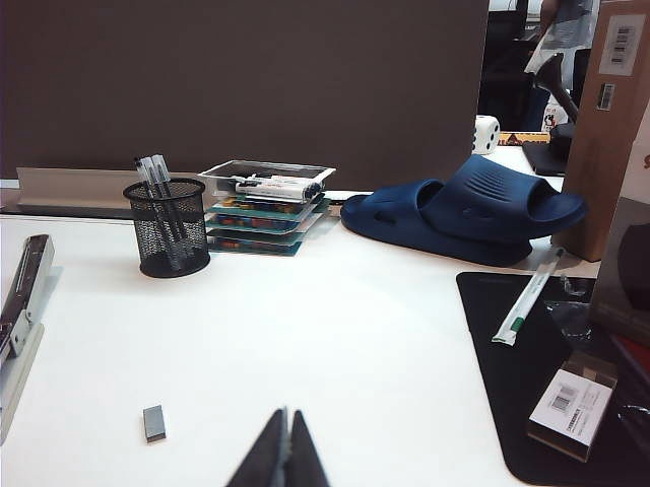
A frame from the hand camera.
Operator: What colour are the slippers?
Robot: Dark blue.
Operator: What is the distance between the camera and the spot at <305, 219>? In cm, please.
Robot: Its depth is about 66.3 cm.
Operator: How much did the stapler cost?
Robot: Can't tell from the photo.
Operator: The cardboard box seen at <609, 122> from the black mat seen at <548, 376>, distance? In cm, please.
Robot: ~32.3 cm
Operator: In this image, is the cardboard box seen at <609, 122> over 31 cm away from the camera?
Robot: yes
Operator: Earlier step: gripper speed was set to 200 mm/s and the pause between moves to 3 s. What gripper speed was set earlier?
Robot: 200 mm/s.
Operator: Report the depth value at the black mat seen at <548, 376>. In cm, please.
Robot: It's about 37.2 cm away.
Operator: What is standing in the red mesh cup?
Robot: Pens, but the mesh cup is black.
